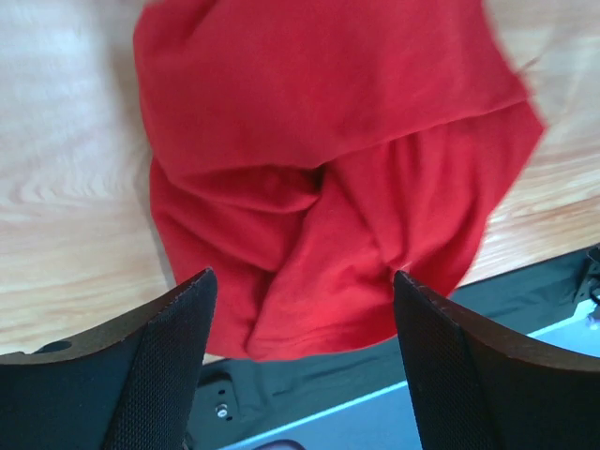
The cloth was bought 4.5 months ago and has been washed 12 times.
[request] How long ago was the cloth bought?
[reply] The cloth was bought 4.5 months ago.
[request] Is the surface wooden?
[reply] Yes, it looks like light-coloured wood.
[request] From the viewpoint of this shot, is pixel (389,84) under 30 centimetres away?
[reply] Yes.
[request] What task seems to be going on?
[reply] The gripper seems to be handling a piece of fabric, perhaps to fold or pick it up.
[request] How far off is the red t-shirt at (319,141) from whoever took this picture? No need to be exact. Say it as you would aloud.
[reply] Eighteen centimetres.
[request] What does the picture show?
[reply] A crumpled red cloth lies on a light wooden surface, with two dark gripper fingers reaching in from the bottom of the view.
